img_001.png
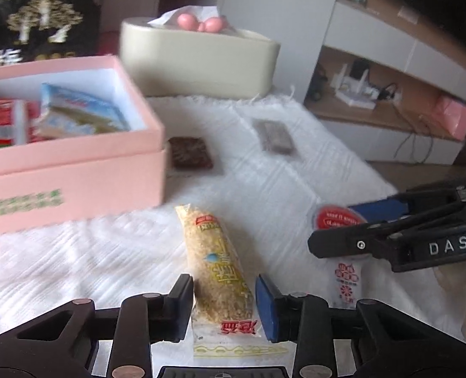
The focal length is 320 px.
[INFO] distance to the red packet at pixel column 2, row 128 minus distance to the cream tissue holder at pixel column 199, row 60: -209 millimetres
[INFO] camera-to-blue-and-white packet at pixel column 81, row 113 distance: 250 millimetres
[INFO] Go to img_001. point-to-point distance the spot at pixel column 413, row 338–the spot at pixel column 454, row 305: 206 millimetres
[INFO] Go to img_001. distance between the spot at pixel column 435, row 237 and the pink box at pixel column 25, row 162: 235 millimetres
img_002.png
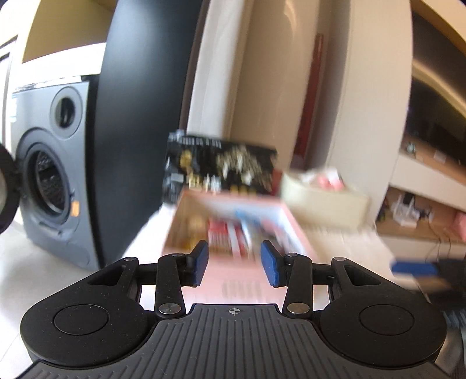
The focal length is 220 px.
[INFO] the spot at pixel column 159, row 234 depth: 369 millimetres
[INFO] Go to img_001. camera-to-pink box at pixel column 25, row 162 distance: 165 millimetres
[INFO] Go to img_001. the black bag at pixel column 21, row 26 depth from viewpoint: 297 millimetres
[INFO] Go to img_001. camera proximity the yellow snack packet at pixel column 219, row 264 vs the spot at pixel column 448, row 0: the yellow snack packet at pixel column 219, row 264
